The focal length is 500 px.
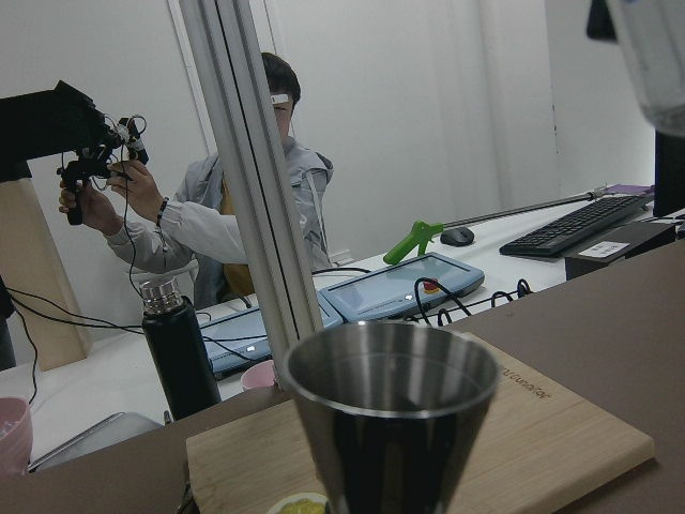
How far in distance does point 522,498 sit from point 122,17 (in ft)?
7.840

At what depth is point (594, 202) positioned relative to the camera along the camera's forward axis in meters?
1.352

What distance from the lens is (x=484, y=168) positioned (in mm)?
2579

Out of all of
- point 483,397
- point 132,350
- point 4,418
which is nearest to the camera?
point 483,397

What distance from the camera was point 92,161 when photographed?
1031mm

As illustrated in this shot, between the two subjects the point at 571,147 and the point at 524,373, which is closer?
the point at 524,373

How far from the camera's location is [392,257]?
3.680ft

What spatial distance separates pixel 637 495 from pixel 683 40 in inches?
13.04

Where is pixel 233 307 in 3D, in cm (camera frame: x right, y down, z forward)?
(-26.4, 11.6, 120.0)

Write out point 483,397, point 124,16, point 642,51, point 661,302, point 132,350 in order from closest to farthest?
point 642,51 → point 483,397 → point 661,302 → point 132,350 → point 124,16

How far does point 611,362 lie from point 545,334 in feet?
0.288

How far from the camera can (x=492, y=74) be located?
2349 millimetres

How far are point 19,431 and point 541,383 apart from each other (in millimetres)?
634

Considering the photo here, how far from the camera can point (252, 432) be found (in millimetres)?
475

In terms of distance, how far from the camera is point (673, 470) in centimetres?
35.2

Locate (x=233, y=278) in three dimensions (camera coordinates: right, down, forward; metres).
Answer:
(-0.316, 0.055, 1.437)

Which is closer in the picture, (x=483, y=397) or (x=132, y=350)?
(x=483, y=397)

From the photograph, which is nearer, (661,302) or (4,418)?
(661,302)

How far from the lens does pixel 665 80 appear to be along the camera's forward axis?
120mm

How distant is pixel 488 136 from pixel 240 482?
2.369m

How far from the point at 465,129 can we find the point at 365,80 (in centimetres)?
57.5

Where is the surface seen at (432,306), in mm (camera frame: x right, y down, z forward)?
(167, 88, 928)

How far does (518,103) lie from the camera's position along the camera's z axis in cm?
227.4
